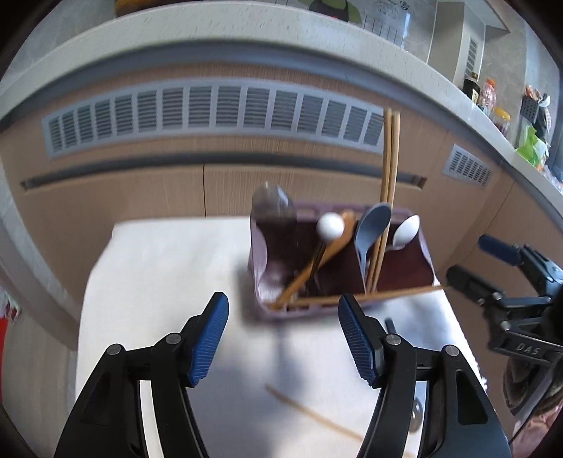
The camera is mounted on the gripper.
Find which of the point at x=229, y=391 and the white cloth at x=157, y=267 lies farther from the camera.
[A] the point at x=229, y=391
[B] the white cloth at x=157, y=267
B
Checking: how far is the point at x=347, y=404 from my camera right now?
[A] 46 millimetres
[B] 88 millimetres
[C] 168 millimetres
C
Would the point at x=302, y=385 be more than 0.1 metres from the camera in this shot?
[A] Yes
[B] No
A
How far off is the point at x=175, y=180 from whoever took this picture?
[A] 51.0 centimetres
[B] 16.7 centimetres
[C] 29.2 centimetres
C
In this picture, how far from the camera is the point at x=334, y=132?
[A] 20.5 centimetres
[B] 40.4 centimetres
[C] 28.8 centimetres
C
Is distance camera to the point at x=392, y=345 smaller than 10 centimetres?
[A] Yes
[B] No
A
